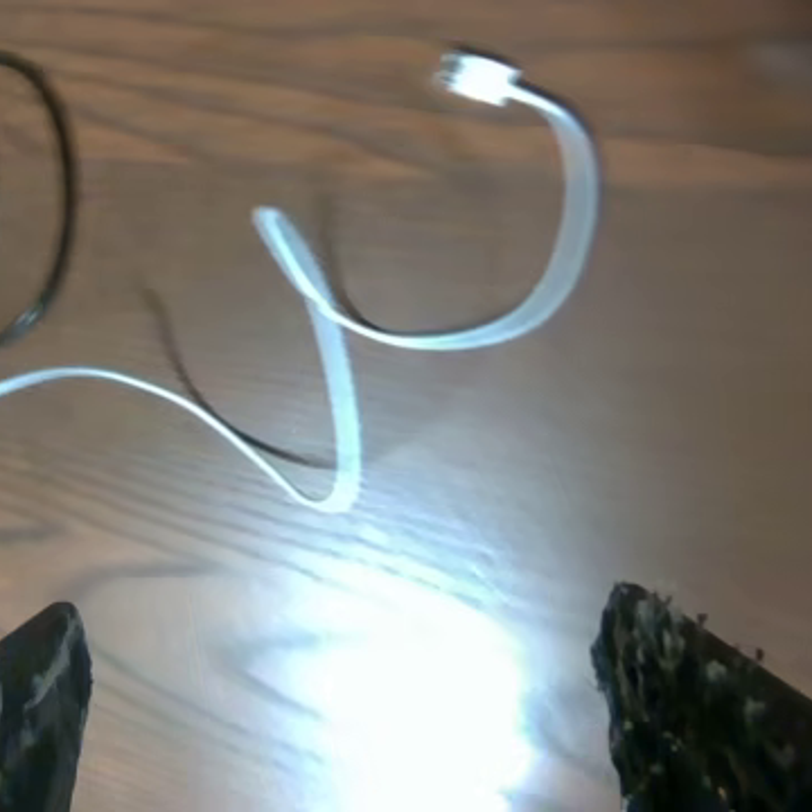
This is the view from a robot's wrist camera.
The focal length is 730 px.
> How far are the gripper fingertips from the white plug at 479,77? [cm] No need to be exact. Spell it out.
twenty-four centimetres
